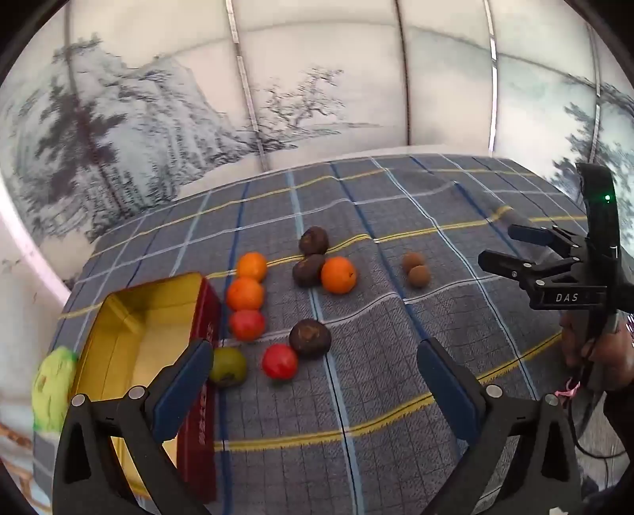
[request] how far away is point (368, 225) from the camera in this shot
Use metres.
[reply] About 0.365m from the camera.
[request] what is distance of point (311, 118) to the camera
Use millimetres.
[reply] 633mm, roughly.
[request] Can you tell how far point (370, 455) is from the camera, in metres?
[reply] It's 0.138m away.
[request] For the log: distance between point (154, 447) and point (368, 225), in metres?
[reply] roughly 0.366m
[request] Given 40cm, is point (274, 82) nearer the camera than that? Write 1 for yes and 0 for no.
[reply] 0
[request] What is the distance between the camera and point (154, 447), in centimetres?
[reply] Depth: 3.9cm.
